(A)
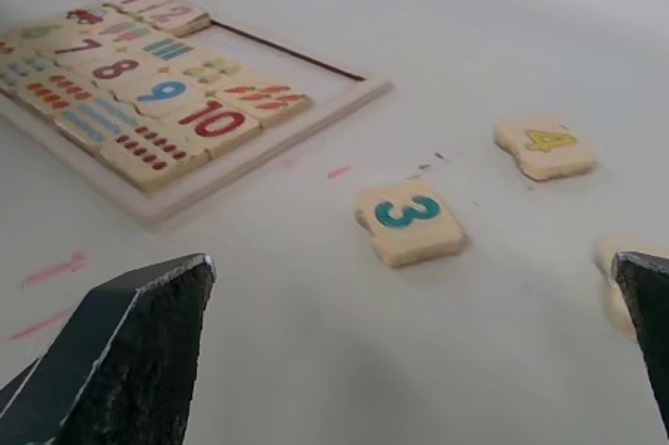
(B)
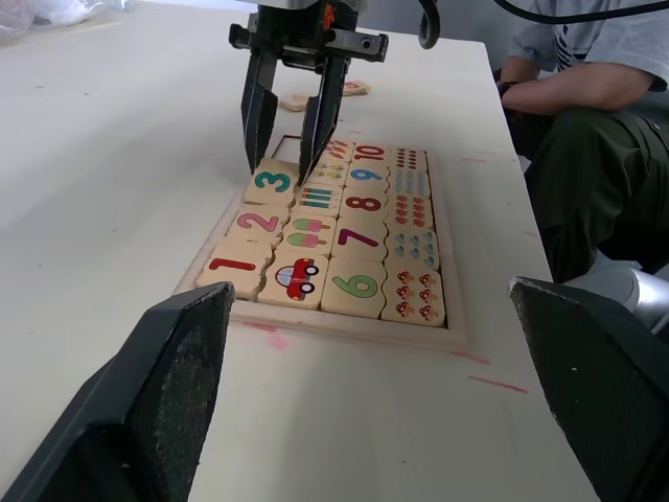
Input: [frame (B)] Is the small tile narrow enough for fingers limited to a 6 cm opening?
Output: yes
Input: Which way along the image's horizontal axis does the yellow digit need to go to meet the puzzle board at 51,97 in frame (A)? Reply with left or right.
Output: left
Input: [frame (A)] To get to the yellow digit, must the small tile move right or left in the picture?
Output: right
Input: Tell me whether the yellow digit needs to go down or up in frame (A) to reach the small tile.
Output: down
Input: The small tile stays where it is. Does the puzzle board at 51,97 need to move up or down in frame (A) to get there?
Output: down
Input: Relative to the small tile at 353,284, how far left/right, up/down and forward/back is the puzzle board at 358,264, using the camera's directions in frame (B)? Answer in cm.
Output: right 0.3 / up 1.0 / forward 1.2
